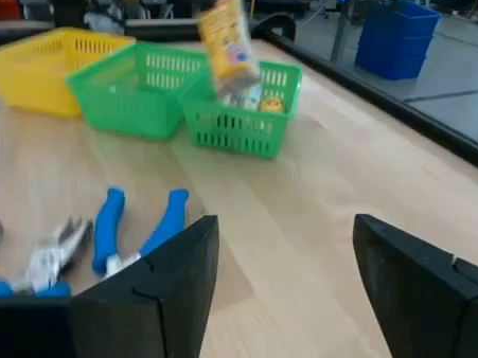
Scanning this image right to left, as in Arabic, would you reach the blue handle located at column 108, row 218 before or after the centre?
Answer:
after
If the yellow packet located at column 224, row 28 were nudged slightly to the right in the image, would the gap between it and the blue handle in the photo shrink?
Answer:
no
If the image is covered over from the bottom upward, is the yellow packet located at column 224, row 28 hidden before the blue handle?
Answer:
no
